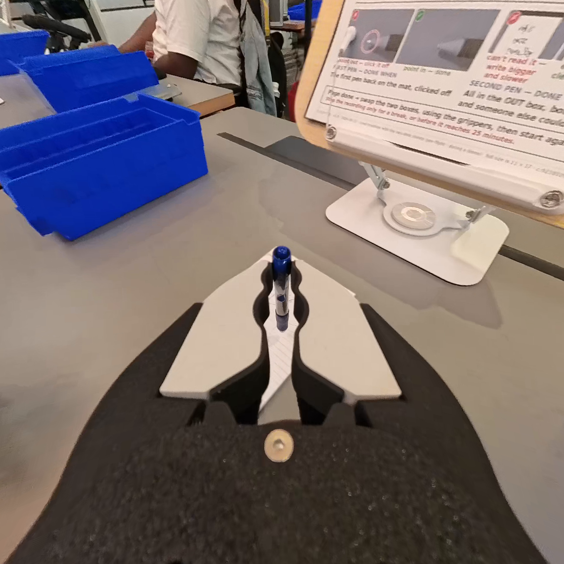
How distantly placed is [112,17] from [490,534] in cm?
551.2

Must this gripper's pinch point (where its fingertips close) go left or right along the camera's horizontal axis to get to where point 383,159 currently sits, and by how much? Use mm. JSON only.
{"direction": "right", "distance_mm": 100}

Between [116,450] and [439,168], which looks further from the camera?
[439,168]

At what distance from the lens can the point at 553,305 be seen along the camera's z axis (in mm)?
265

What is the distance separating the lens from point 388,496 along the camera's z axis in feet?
0.139

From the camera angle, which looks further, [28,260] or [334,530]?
[28,260]

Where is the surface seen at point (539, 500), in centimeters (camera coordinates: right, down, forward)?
(18.3, 15.6, 16.9)

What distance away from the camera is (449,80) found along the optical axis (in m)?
0.199

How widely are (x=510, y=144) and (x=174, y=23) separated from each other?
1192 millimetres

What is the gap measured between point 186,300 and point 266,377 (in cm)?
23.8

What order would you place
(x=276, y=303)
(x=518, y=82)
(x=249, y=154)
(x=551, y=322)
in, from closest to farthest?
1. (x=276, y=303)
2. (x=518, y=82)
3. (x=551, y=322)
4. (x=249, y=154)

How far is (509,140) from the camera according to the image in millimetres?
186

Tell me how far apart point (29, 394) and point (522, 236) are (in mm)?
613

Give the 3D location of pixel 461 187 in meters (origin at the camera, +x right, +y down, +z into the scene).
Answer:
(0.154, -0.081, 0.203)

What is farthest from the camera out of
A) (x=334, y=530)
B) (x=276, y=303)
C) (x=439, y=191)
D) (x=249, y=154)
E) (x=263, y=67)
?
(x=263, y=67)

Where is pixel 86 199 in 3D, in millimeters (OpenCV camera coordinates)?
(-282, -119, 341)

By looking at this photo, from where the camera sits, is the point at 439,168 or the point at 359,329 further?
the point at 439,168

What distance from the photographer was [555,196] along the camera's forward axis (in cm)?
17.0

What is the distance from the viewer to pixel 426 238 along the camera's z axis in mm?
333

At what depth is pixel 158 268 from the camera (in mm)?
321

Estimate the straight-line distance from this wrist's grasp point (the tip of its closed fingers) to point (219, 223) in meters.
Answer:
0.266

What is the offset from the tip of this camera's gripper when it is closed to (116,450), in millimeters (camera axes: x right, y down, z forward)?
(-35, 47, -92)

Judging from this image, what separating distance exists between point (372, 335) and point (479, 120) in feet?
0.747

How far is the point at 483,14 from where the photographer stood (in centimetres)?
18.0

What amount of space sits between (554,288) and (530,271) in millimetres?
28

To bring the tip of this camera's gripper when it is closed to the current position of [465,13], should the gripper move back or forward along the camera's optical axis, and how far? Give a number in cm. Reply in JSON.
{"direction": "forward", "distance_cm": 4.3}

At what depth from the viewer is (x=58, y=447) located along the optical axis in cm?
19.8
